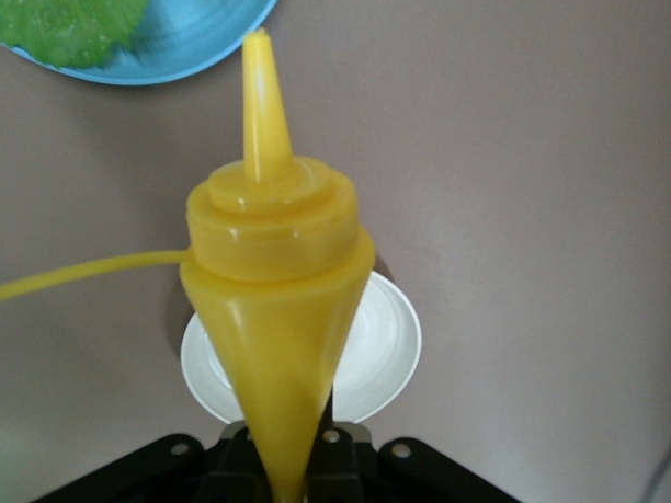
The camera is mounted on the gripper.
(1) Which one's nearer, pixel column 560, row 340 or pixel column 364, row 242?
Solution: pixel column 364, row 242
(2) between pixel column 200, row 179 and pixel column 8, row 477 which is further from camera
Solution: pixel column 8, row 477
(3) At what distance from the camera does pixel column 133, row 347 appear in mm? A rough figure will do.
Solution: 357 millimeters
(4) checking depth order, pixel column 648, row 306 or pixel column 663, row 185 nearer the camera?
Solution: pixel column 663, row 185
(5) In three-dimensional space, how far apart are pixel column 364, row 242 and pixel column 200, row 179 in mm? A rough figure will do.
Solution: 122 millimeters
(6) How far from pixel column 560, row 340 is pixel column 133, row 347 in mm? A rough figure will do.
Solution: 398 millimeters
